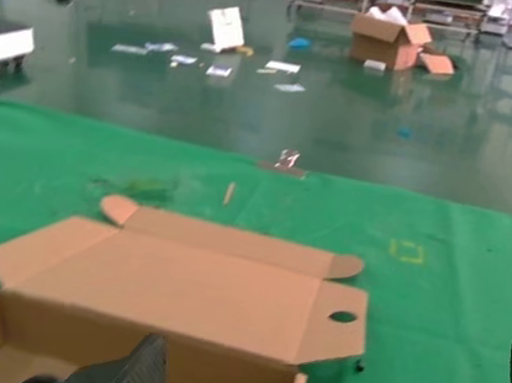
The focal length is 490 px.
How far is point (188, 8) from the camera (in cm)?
545.6
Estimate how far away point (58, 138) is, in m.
0.712
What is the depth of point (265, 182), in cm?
68.1
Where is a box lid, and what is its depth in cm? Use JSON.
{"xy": [165, 272], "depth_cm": 44.5}
